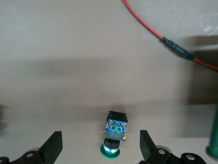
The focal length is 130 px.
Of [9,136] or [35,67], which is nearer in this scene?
[35,67]

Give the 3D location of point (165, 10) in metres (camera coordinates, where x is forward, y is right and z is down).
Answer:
(0.189, 0.081, -0.105)

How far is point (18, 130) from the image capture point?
0.262 meters

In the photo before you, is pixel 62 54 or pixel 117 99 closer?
pixel 62 54

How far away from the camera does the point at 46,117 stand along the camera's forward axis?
25.1 centimetres

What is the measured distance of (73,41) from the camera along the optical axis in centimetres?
20.6

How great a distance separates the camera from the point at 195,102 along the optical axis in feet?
0.757

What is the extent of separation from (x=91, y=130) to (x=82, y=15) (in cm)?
20.3

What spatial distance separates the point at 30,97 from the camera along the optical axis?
23.8 cm

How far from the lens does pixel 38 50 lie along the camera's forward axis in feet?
0.695

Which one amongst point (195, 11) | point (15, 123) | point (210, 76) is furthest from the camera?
point (15, 123)

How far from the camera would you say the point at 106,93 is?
0.233 meters

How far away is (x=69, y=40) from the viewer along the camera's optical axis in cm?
20.6

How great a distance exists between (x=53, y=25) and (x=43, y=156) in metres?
0.177

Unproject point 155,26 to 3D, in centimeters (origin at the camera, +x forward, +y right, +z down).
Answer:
(19.6, 6.8, -8.5)

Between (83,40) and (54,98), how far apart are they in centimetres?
11.6

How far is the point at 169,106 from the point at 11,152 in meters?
0.337
